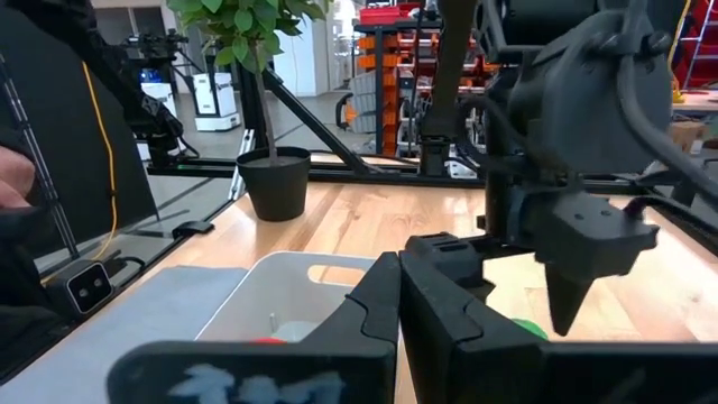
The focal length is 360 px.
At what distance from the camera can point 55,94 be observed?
2.051m

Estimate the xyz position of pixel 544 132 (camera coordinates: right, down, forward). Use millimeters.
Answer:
(89, -35, 176)

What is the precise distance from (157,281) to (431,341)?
45.8 centimetres

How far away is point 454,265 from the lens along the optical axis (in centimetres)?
24.8

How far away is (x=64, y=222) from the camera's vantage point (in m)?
2.191

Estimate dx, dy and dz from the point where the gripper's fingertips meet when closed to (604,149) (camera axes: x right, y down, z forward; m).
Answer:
(0.107, -0.045, 0.065)

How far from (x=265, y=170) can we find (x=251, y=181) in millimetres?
34

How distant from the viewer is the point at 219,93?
4.827 metres

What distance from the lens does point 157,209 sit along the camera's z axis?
2.807m

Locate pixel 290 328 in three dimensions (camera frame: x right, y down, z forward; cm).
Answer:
(-7.3, 12.7, 37.4)

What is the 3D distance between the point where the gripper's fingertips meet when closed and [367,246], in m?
0.422

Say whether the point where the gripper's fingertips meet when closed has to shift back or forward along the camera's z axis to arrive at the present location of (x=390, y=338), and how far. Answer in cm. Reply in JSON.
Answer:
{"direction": "back", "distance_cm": 5.1}

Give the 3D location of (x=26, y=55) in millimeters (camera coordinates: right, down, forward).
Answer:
(-1779, -796, 1924)

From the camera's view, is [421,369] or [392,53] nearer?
[421,369]

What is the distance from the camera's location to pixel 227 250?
527 mm

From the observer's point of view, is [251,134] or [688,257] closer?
[688,257]

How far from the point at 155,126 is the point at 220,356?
0.884 m

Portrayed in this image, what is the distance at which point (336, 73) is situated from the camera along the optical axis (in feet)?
17.096

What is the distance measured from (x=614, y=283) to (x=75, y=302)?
23.86 inches

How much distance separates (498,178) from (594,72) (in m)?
0.100

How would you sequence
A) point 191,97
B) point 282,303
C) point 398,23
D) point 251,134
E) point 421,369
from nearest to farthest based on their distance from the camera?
point 421,369
point 282,303
point 251,134
point 398,23
point 191,97

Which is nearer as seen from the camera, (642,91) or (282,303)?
(642,91)

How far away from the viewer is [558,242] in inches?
9.16

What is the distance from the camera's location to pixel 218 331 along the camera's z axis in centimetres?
28.4

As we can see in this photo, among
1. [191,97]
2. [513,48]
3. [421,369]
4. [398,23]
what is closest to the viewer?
[421,369]

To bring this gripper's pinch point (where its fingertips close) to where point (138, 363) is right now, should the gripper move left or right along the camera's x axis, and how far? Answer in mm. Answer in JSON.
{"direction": "left", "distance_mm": 32}

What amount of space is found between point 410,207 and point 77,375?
494 mm
